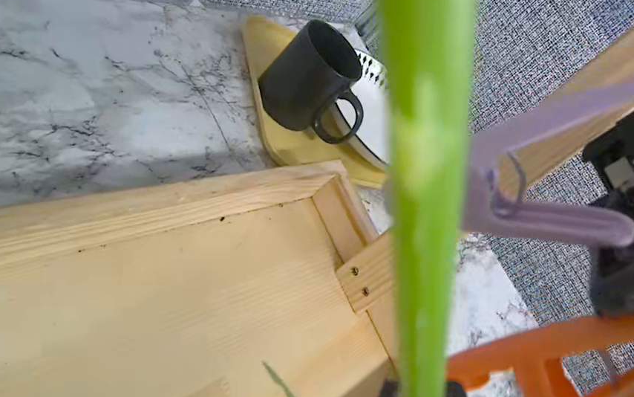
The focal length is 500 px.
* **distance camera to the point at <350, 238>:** 52.3 cm.
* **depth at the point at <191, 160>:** 47.8 cm.
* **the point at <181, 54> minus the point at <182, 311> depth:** 12.9 cm.
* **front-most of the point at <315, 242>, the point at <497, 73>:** The point at <315, 242>.
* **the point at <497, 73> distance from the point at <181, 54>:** 50.2 cm.
